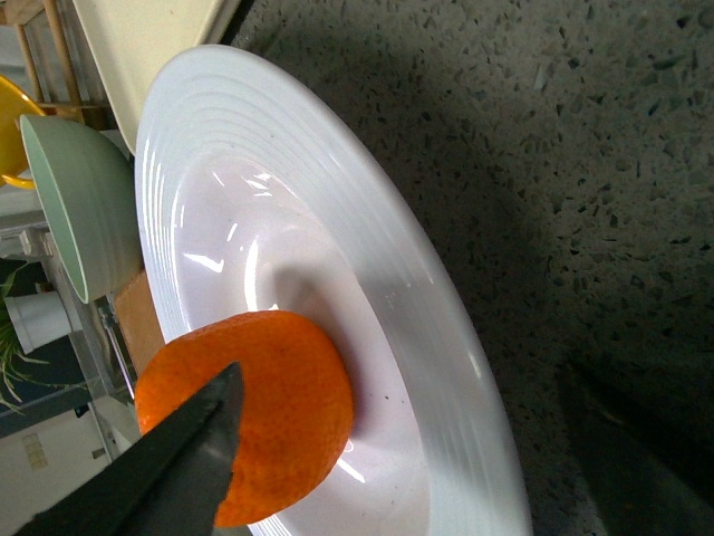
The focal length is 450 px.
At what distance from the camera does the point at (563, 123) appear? 3.2 inches or so.
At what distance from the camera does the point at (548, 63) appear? 3.2 inches or so.
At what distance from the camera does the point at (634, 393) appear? 3.3 inches or so.
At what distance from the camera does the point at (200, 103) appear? 5.1 inches or so.
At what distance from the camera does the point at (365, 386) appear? 6.0 inches or so.
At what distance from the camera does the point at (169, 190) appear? 7.1 inches or so.
